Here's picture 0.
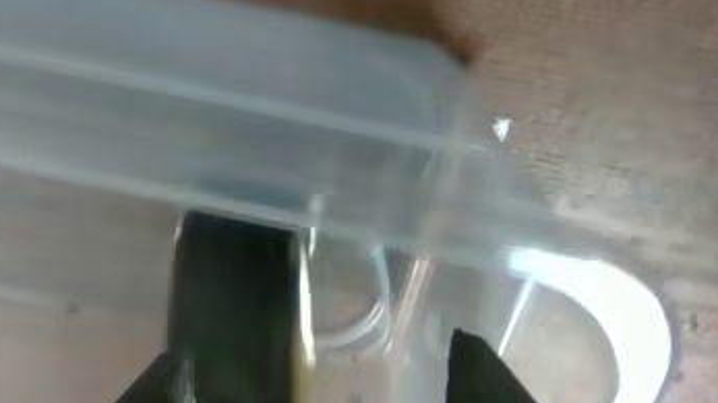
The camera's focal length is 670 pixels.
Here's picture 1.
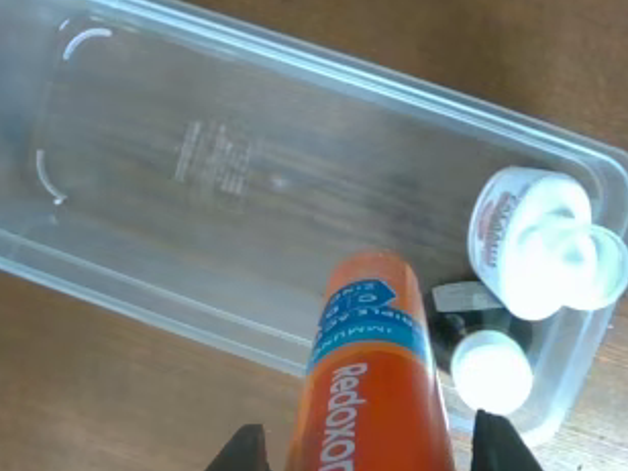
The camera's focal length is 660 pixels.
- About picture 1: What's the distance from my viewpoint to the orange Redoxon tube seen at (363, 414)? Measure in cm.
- approx. 9.1 cm
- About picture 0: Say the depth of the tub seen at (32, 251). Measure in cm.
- approx. 20.7 cm
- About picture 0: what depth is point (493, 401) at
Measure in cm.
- approx. 7.7 cm
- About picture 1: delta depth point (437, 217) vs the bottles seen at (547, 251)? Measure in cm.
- approx. 11.6 cm
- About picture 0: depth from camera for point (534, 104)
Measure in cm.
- approx. 17.9 cm
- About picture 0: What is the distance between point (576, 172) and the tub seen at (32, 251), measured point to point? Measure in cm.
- approx. 16.6 cm
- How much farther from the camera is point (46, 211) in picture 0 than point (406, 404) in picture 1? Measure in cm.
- 10.5 cm
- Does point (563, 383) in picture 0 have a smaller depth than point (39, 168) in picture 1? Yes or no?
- yes
